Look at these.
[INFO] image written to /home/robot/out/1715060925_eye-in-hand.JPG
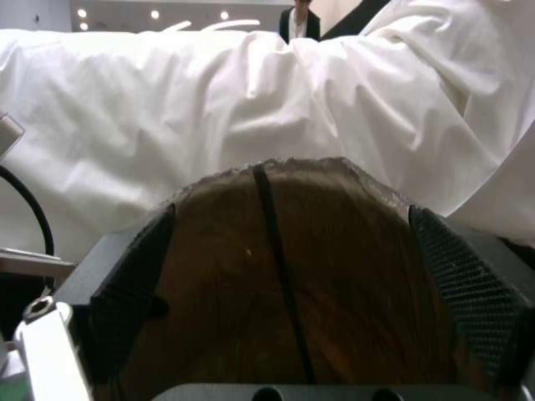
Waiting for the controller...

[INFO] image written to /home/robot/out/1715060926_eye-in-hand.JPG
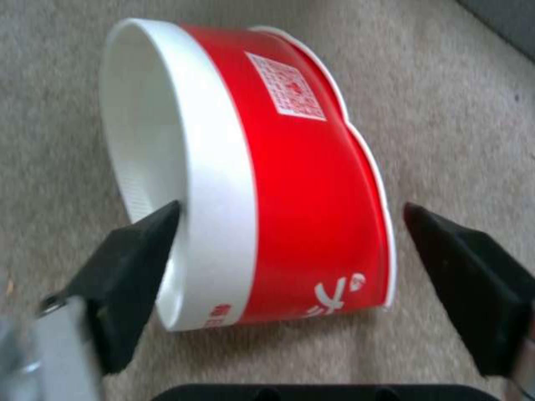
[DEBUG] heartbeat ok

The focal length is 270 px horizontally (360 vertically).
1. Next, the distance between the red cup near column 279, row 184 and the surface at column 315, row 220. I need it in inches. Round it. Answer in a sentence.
The distance is about 1 inch.
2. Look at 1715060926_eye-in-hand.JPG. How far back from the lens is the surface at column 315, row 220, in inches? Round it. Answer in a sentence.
The camera is 5 inches from the surface at column 315, row 220.
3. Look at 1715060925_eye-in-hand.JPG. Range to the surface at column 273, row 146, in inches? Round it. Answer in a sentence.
The depth is 13 inches.
